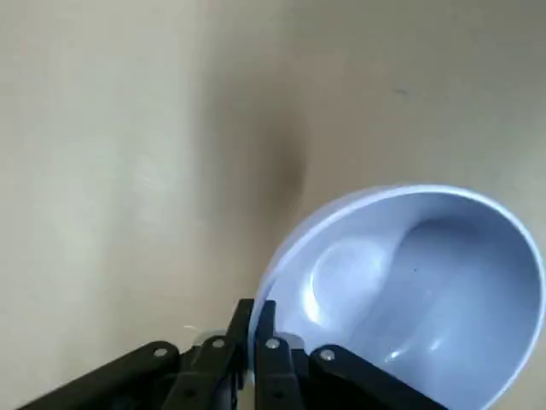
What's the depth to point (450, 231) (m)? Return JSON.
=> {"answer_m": 0.164}
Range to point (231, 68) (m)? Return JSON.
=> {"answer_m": 0.224}
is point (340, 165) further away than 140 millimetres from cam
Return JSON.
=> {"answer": true}
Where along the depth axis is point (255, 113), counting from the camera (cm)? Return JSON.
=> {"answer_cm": 23.5}
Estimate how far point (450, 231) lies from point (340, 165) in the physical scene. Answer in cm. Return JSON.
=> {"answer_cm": 10.4}
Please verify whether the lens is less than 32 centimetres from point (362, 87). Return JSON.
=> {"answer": true}
